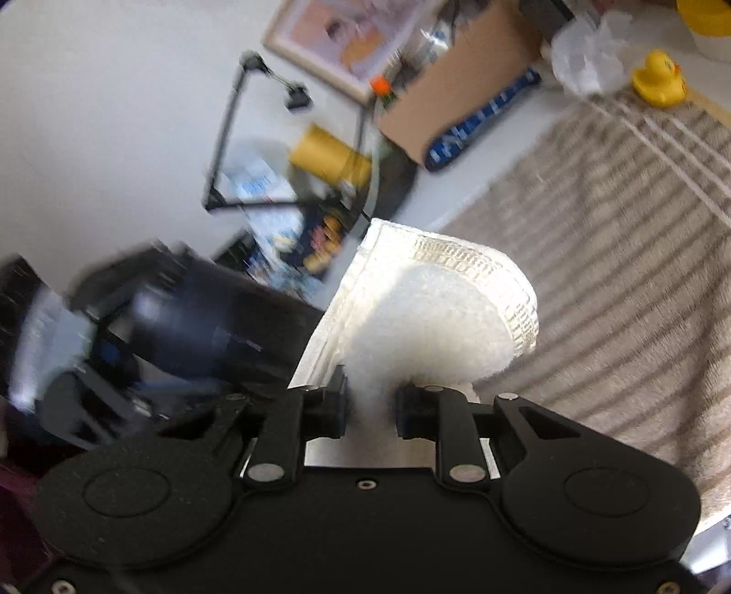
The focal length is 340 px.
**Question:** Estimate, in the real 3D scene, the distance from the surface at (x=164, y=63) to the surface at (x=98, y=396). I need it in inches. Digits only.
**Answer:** 26.1

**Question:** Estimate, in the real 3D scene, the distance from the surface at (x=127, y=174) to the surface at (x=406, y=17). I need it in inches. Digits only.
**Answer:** 27.4

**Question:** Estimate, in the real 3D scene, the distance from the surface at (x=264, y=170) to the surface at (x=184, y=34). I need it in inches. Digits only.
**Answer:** 14.0

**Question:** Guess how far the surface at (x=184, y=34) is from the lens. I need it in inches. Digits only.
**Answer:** 16.7

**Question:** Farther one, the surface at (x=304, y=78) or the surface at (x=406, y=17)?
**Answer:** surface at (x=304, y=78)

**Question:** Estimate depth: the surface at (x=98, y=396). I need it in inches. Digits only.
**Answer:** 5.1

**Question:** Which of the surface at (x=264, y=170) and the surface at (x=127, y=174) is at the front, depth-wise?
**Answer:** surface at (x=264, y=170)

